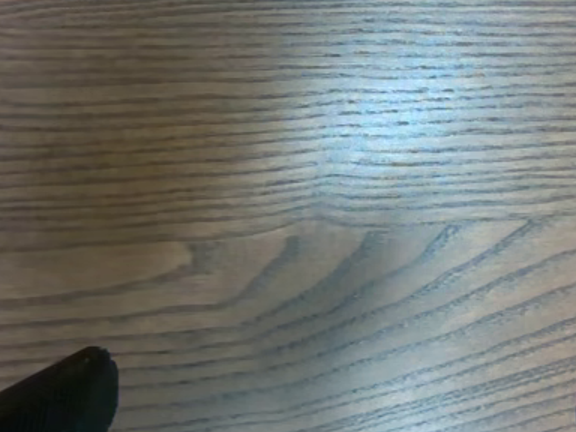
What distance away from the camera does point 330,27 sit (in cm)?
17.2

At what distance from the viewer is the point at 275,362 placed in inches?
7.61

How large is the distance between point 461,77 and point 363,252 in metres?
0.076

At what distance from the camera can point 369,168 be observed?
7.10 inches

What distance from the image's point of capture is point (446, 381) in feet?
0.640

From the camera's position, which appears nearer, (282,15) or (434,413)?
(282,15)

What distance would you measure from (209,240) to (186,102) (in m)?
0.050

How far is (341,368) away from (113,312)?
89mm

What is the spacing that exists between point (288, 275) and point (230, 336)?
33 millimetres

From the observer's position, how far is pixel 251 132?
0.586 ft

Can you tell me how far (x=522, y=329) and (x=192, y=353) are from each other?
0.434 feet

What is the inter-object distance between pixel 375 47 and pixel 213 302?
0.367ft

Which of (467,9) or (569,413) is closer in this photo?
(467,9)

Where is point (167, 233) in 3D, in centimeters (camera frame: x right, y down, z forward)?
(-4.3, 0.6, 18.5)

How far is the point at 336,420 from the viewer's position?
0.198 m

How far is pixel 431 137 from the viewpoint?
0.585 ft

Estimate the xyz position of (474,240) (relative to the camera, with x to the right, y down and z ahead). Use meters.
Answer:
(0.074, 0.010, 0.185)

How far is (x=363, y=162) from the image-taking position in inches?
7.09

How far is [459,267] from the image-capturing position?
0.613 feet

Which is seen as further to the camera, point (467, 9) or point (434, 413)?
point (434, 413)

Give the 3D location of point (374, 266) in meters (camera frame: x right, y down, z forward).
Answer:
(0.034, 0.019, 0.187)
